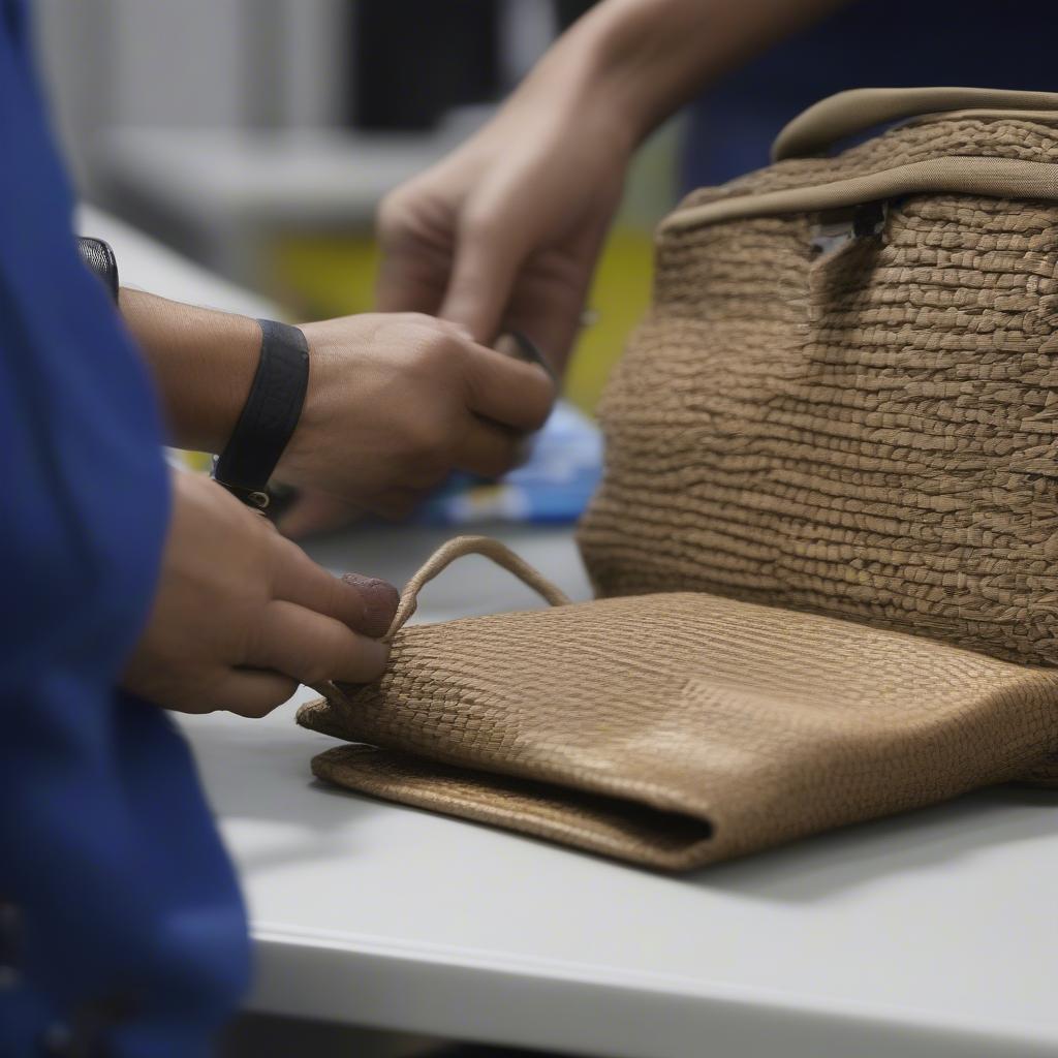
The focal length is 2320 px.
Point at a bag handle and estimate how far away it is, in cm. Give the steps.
Location: (459, 552)
Endpoints: (404, 585), (531, 566)
Span in the image = √((531 − 404)² + (585 − 566)²) = 128 px
Actual span ≈ 4.5 cm
Distance = focal length × actual span ÷ span in the image = 2320 × 4.5 ÷ 128 = 81.6 cm
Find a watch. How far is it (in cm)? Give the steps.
Location: (266, 414)
Endpoints: (243, 499), (293, 328)
Span in the image = √((293 − 243)² + (499 − 328)²) = 178 px
Actual span ≈ 6.5 cm
Distance = focal length × actual span ÷ span in the image = 2320 × 6.5 ÷ 178 = 84.7 cm
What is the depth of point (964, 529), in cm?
77.5
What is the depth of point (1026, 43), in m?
1.107
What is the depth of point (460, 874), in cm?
67.5
